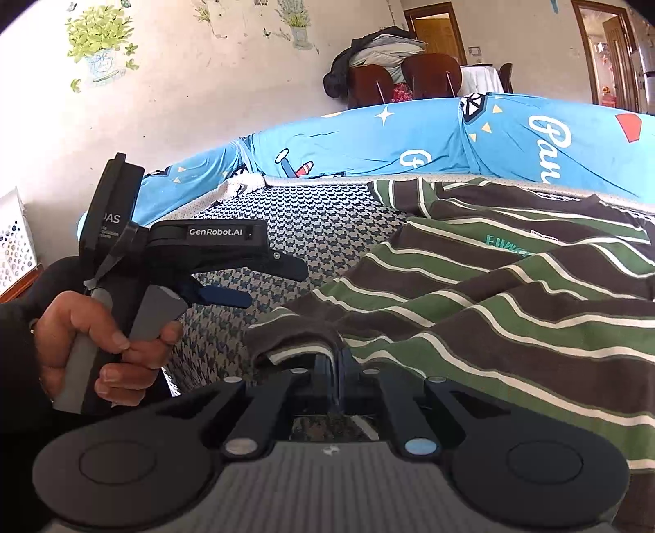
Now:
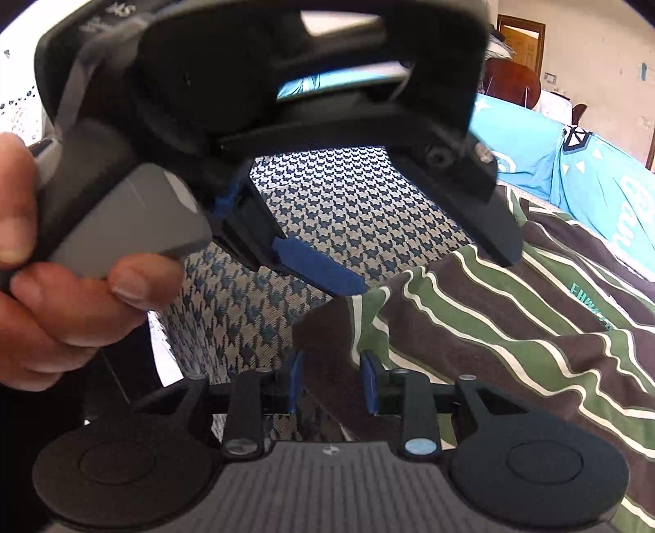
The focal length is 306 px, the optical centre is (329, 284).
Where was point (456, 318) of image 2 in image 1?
[366, 301]
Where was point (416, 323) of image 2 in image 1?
[331, 315]
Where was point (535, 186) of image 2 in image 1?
[453, 165]
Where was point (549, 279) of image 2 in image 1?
[463, 241]
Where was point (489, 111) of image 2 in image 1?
[393, 116]
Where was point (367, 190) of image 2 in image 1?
[303, 229]
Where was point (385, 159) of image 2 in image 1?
[320, 195]
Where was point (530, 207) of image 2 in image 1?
[444, 187]
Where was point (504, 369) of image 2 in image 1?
[406, 326]
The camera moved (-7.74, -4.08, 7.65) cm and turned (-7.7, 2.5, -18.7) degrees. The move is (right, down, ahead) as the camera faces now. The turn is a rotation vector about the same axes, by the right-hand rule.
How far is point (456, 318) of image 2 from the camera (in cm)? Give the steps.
Same point in image 1: (366, 301)
Lens distortion: too large to triangulate
Depth by eye ~ 22.4 cm
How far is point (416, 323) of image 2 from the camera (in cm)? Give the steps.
Same point in image 1: (331, 315)
Lens distortion: small
Without the rotation = (331, 315) rotated by (7.7, -2.5, 18.7) degrees = (315, 271)
Shift in x = 315 - 416 = -101 px
Pixels from centre = 315 - 329 = -14 px
Depth = (focal length * move right - pixels from centre * move ahead) / shift = (306 * (-7.74) - (-14) * 7.65) / (-101) = (-2368.44 - (-107.1)) / (-101) = -2261.34 / (-101) = 22.4 cm
